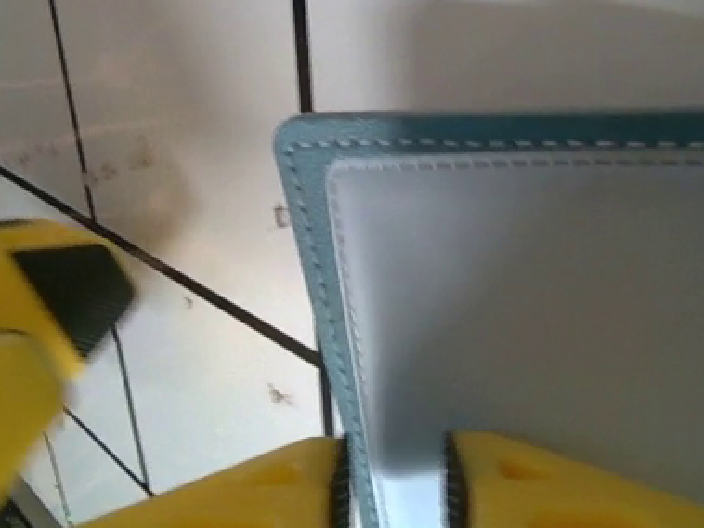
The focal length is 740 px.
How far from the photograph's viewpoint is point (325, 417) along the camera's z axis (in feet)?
0.520

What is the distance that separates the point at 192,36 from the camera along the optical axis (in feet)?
0.474

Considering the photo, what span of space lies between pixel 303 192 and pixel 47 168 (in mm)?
163

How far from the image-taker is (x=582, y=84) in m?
0.086

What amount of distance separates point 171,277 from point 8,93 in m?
0.095

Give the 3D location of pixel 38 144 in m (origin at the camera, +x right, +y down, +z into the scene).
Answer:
(-0.097, -0.037, 0.229)

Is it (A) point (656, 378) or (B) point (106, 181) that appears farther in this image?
(B) point (106, 181)

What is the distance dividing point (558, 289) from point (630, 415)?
18mm

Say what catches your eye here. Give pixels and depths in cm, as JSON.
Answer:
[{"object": "card holder", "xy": [589, 305], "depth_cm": 8.4}]

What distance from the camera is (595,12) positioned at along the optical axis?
81 mm

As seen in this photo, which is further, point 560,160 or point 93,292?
point 93,292

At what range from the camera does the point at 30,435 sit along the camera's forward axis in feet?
0.385

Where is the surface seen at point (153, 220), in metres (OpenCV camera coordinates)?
(-0.050, -0.011, 0.186)

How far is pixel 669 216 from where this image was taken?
75 mm

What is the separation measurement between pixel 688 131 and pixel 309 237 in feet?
0.155

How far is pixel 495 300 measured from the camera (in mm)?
89

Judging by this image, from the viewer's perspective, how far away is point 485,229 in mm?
85
